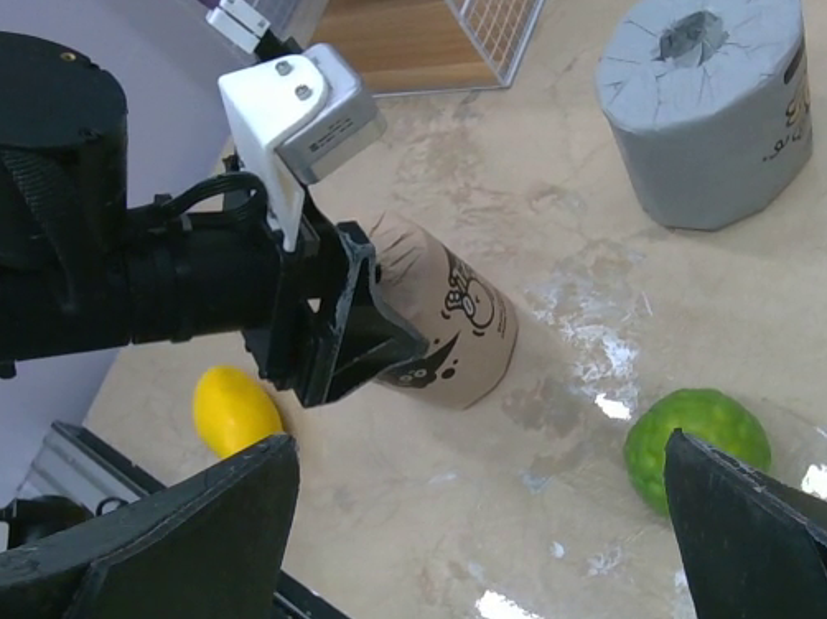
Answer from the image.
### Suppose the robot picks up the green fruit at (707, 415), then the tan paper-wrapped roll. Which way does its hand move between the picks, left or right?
left

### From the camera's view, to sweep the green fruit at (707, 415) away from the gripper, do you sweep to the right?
yes

